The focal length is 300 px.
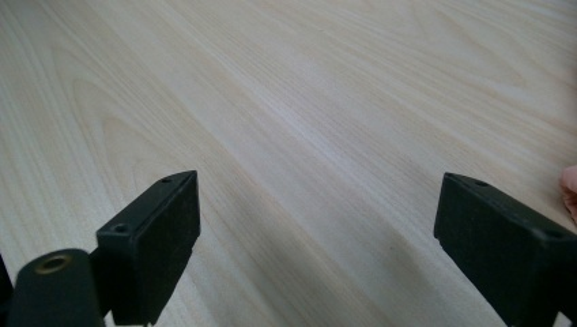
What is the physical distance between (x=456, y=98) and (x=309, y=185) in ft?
0.29

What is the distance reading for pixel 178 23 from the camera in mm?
196

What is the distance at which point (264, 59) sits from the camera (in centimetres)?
17.3

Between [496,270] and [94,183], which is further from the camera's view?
[94,183]

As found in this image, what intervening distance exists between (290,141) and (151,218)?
0.09 meters

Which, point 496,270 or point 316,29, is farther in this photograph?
point 316,29

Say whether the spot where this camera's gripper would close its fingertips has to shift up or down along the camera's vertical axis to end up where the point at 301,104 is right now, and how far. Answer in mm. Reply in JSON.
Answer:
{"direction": "up", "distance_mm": 38}

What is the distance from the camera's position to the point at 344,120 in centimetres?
14.9

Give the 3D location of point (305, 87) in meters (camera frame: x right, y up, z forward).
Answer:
(0.009, 0.041, 0.161)

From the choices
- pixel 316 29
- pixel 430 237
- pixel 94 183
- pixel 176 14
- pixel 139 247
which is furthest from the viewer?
pixel 176 14

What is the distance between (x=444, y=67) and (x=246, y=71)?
108 mm

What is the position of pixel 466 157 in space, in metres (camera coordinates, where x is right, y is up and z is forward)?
(0.081, 0.003, 0.133)

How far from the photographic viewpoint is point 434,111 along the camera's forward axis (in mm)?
146

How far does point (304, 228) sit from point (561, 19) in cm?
18.6

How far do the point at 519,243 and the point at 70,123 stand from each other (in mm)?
205

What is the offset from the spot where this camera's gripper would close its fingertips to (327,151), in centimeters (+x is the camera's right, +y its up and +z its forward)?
(1.0, 1.2, 2.9)

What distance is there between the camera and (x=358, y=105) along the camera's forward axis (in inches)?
5.98

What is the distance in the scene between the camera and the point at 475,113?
0.470 ft

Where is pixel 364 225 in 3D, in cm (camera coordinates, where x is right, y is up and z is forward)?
(3.2, -2.6, 12.4)

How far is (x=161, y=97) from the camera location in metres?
0.17

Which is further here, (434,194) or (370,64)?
(370,64)

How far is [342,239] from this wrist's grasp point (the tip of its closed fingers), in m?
0.03

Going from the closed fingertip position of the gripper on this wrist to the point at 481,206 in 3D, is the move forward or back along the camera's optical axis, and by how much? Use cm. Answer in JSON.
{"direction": "back", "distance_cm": 4.0}

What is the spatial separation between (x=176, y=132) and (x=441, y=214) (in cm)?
12.8

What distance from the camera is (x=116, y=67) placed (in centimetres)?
18.3

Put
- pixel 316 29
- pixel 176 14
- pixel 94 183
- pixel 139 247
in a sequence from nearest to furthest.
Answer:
pixel 139 247
pixel 94 183
pixel 316 29
pixel 176 14

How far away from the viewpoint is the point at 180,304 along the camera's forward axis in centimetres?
11.7
